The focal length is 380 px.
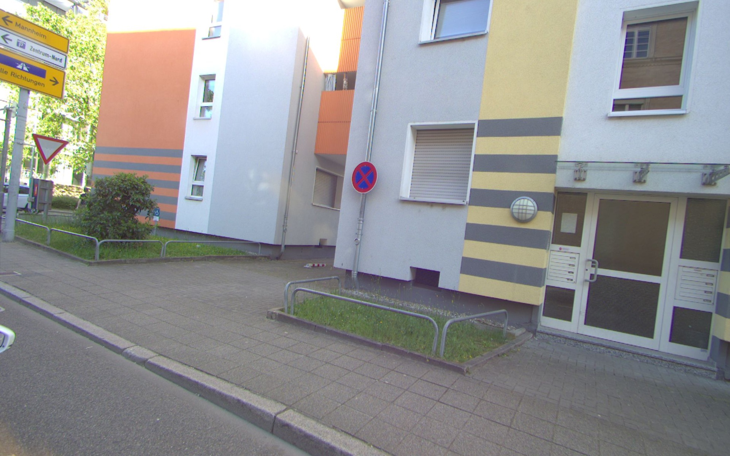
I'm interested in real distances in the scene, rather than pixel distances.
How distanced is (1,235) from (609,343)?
1497 centimetres

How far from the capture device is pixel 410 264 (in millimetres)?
6799

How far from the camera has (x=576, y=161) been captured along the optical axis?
18.3 ft

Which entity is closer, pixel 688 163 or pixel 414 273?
pixel 688 163

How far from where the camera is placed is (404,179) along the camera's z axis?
693 centimetres

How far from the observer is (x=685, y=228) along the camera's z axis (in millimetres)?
5203

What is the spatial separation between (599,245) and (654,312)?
1.13 metres

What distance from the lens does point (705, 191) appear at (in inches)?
190

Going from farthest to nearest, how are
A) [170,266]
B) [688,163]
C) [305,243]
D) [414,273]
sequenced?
[305,243]
[170,266]
[414,273]
[688,163]

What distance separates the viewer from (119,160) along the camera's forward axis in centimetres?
1529

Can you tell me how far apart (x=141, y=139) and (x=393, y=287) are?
1291 cm

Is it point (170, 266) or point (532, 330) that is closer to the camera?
point (532, 330)

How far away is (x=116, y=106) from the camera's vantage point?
15488 millimetres

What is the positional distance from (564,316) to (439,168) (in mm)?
3157

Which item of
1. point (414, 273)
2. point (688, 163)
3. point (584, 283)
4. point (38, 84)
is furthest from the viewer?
point (38, 84)

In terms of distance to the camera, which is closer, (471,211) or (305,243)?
(471,211)

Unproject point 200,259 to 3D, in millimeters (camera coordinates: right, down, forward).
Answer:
(-4406, 545, 9963)

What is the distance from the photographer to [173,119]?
551 inches

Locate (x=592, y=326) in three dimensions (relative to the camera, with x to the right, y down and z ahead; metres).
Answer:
(3.42, 1.29, 5.69)

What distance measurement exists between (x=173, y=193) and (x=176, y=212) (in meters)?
0.72

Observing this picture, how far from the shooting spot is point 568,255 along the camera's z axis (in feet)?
19.4

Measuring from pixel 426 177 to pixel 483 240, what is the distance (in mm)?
1627

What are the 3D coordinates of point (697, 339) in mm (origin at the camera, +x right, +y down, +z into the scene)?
(4522, 1328, 5134)
